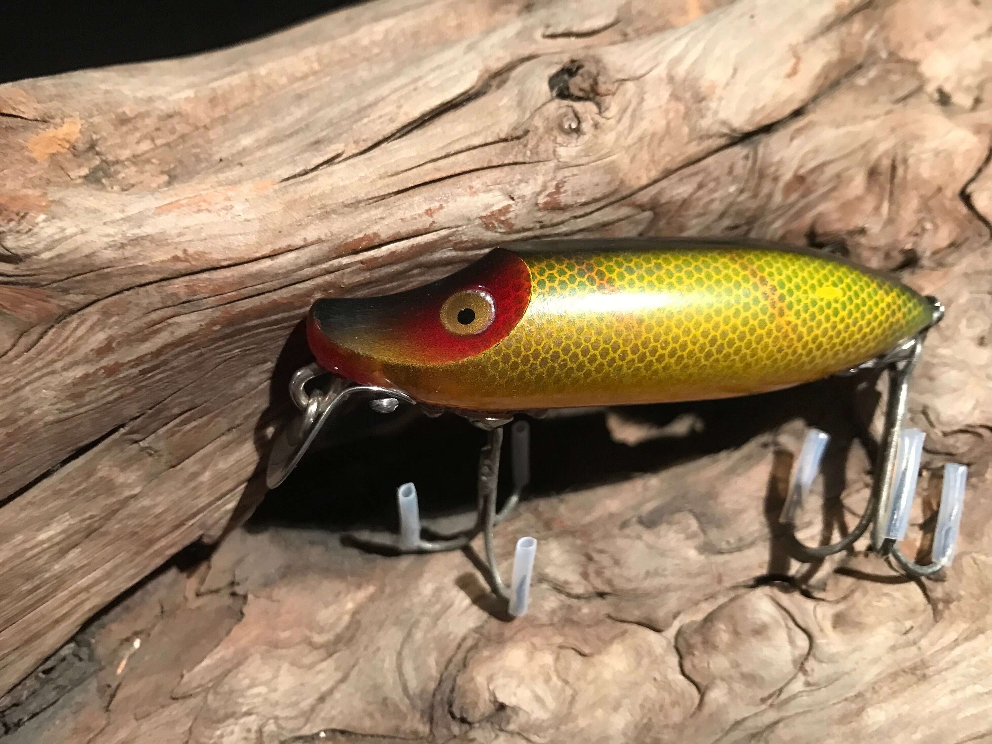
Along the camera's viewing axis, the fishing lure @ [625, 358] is 4.0 in out.
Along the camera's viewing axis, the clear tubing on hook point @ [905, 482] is 4.5 in out.
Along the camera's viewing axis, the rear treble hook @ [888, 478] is 4.5 in out.
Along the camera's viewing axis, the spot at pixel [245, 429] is 4.4 in out.
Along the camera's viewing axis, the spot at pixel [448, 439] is 5.6 in out.
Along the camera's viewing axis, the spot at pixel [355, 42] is 4.3 in out.
